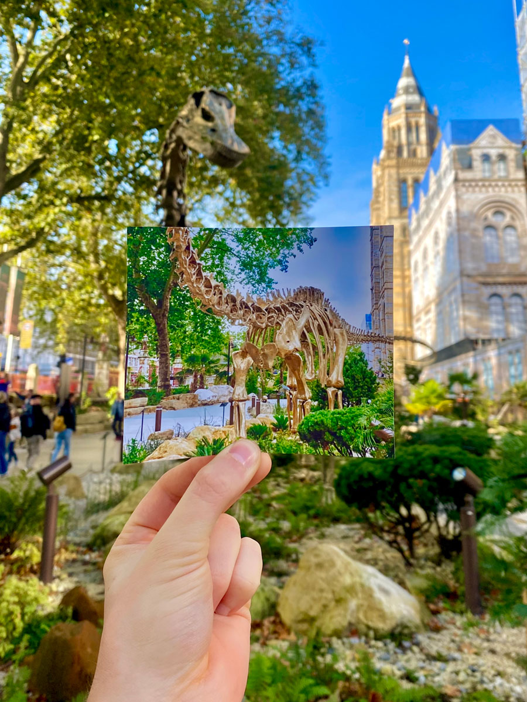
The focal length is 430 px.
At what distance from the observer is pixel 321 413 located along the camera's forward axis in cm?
111

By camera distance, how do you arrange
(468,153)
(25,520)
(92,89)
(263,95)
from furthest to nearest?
(468,153) → (263,95) → (92,89) → (25,520)

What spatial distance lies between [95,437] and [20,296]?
3.95 metres

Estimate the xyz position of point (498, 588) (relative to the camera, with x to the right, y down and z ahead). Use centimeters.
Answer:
(177, 178, 320)

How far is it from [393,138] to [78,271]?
31.3m

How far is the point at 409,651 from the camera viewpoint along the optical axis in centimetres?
283

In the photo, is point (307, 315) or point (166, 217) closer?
point (307, 315)

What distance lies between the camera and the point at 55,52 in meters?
4.58

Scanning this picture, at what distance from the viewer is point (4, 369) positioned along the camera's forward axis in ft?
21.1

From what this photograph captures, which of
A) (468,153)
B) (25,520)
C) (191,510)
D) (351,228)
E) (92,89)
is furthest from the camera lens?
(468,153)

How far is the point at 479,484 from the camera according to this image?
3322 mm

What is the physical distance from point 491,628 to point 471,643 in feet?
0.83

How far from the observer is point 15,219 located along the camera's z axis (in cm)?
538

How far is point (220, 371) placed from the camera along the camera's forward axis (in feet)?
3.78

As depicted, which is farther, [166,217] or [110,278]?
[110,278]

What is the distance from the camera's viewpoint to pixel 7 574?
3438 millimetres

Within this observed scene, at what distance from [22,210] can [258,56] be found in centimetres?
386

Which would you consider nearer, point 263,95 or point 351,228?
point 351,228

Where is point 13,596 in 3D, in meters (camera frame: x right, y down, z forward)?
(-1.68, 1.65, 2.86)

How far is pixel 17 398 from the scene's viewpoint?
305 inches

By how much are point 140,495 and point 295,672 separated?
255 cm

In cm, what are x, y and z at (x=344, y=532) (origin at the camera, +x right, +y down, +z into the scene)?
(86, 193, 454)

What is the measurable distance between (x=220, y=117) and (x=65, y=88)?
2842 mm
